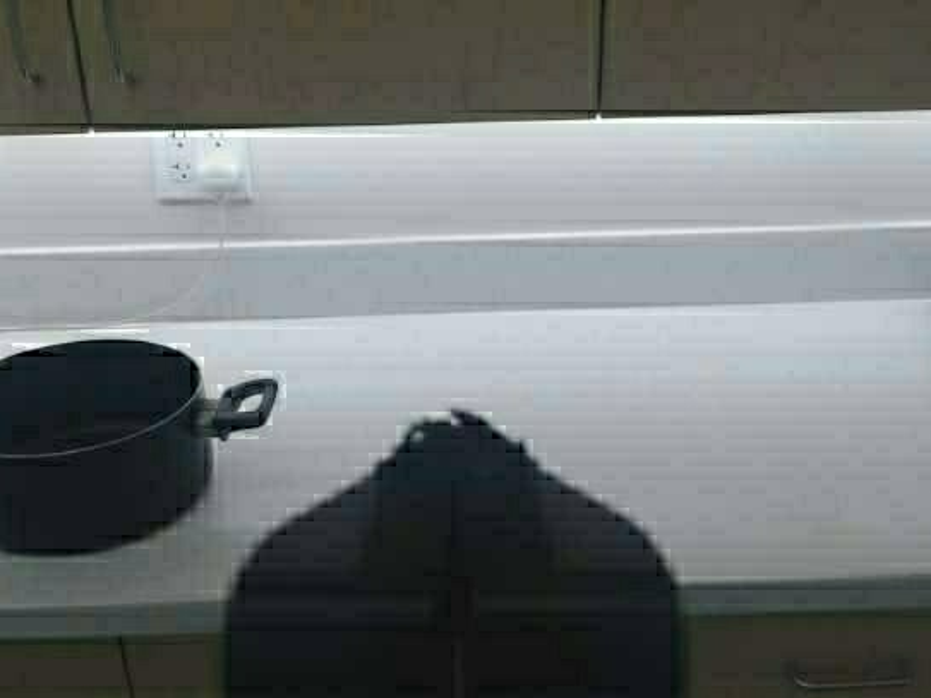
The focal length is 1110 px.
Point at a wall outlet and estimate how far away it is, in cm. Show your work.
Pixel: (201, 167)
Edge pixels: (153, 166), (249, 166)
Apparent size = 249 - 153 = 96 px
Physical size ≈ 10.3 cm
Depth = focal length * physical size / apparent size = 1110 * 10.3 / 96 = 119.1 cm
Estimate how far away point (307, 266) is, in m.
1.21
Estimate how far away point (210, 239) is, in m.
1.20
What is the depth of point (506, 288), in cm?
121.7
